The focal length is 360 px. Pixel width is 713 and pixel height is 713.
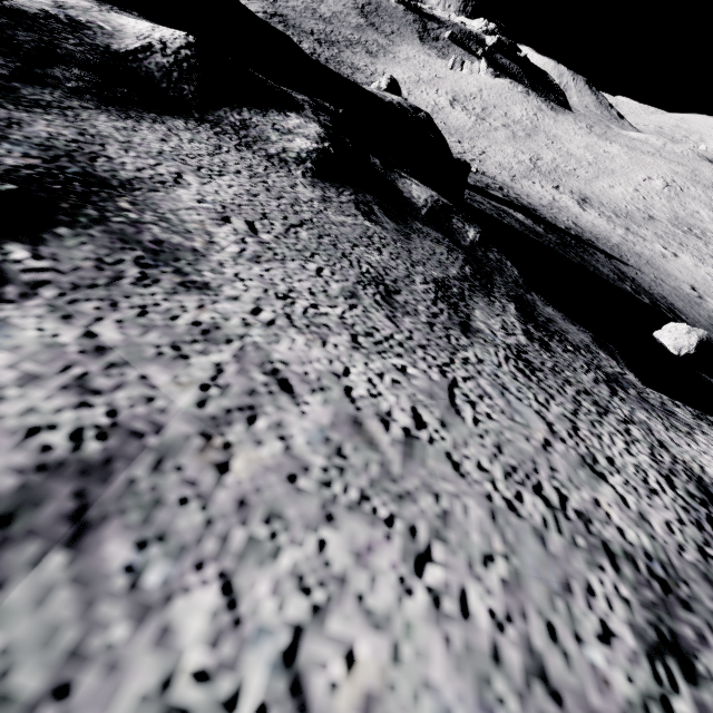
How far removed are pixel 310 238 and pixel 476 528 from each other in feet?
4.18

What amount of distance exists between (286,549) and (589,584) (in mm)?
589

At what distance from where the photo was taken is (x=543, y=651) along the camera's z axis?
564 millimetres

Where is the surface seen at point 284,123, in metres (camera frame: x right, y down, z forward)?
(-0.52, -1.70, 2.59)

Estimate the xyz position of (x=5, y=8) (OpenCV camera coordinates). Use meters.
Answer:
(-1.90, -1.89, 1.93)

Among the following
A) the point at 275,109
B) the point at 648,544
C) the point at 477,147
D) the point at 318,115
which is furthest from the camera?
the point at 477,147

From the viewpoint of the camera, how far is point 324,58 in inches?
2042

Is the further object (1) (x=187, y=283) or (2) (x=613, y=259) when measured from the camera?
(2) (x=613, y=259)

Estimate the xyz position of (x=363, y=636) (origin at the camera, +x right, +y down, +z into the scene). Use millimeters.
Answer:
(10, 395, 503)

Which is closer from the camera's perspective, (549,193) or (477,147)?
(549,193)

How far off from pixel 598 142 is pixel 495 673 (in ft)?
233

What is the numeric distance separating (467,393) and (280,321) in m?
0.60

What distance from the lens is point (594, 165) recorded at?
148 feet

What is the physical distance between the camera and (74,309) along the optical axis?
2.63 feet

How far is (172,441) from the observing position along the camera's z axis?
2.09 ft

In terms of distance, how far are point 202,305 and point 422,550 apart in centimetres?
79

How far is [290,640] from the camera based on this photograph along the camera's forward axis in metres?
0.47

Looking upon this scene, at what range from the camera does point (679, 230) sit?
110ft

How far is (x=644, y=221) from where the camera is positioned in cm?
3388

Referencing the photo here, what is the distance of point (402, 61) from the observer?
226ft

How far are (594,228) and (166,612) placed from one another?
32573mm

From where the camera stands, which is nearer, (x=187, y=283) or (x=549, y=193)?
(x=187, y=283)

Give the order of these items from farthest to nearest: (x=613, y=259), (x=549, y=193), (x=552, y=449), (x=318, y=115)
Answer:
1. (x=549, y=193)
2. (x=613, y=259)
3. (x=318, y=115)
4. (x=552, y=449)
